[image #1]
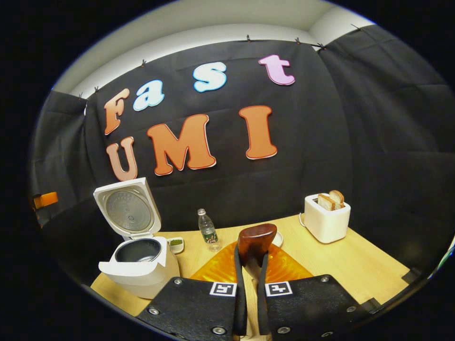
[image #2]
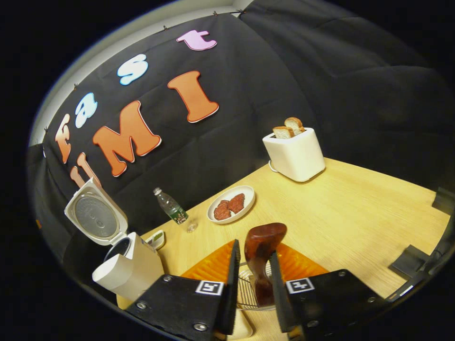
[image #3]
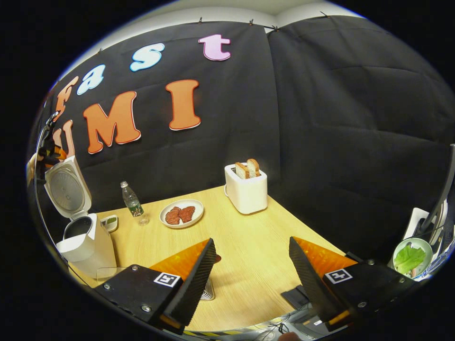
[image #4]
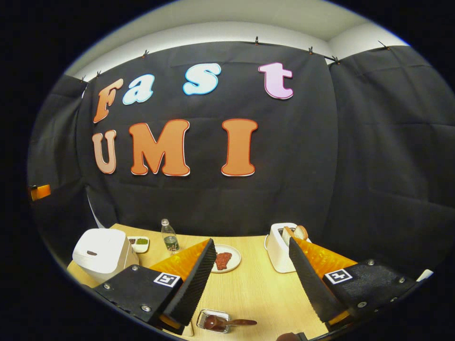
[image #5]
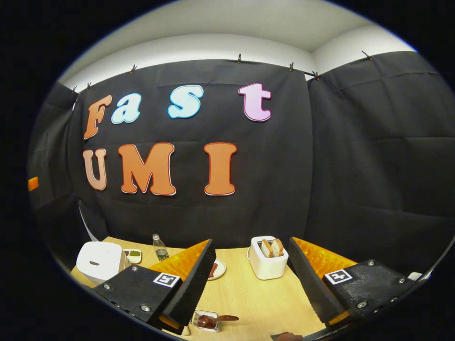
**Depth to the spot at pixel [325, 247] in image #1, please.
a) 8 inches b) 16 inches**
b

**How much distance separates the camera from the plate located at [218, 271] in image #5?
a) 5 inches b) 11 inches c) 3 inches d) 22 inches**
d

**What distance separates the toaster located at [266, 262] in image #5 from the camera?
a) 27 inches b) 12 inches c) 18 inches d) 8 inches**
c

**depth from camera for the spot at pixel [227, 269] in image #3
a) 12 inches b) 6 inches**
a

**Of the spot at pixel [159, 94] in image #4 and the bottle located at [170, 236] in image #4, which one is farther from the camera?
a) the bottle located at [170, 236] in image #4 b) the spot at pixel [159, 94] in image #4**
b

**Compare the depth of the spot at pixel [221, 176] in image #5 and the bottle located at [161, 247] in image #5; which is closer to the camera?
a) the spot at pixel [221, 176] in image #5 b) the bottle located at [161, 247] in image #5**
b

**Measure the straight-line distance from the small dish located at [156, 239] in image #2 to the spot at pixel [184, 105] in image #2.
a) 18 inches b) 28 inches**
b

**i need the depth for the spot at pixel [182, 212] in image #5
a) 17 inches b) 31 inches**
b

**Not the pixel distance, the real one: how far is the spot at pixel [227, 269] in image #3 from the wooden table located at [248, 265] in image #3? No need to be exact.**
2 inches

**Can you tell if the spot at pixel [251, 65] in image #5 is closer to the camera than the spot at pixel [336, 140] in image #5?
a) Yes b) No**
b

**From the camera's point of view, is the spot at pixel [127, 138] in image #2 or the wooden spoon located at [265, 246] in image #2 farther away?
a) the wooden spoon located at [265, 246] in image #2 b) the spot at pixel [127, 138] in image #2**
b

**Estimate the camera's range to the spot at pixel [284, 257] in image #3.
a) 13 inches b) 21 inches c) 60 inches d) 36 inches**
a

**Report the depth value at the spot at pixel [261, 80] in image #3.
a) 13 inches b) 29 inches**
b

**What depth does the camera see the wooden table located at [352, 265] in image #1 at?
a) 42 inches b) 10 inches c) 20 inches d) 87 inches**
b

